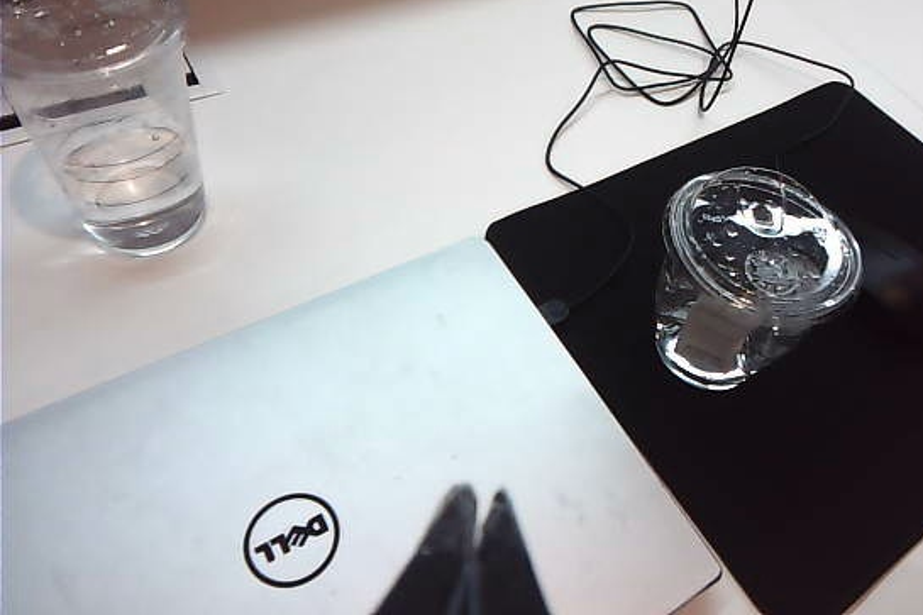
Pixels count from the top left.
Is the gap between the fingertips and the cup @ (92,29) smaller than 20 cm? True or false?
False

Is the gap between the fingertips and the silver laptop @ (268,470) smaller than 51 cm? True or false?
True

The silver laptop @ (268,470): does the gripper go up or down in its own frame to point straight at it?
Down

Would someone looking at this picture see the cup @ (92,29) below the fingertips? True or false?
False

